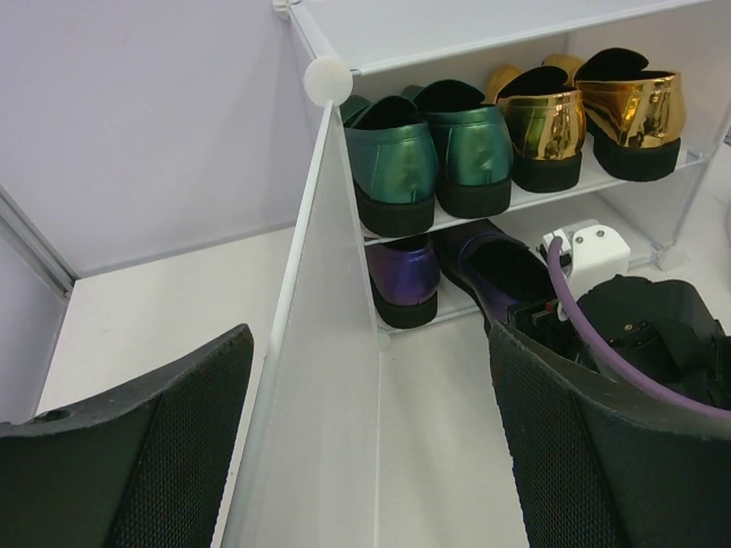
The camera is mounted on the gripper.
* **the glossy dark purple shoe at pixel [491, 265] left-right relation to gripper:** right
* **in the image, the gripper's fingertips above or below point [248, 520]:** above
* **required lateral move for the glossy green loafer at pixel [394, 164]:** right
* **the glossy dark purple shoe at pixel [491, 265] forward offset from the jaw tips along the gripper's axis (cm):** 23.0
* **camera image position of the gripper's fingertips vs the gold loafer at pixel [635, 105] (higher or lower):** lower
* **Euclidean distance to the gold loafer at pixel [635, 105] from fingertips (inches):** 17.1
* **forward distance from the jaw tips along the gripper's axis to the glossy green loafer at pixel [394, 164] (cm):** 25.6
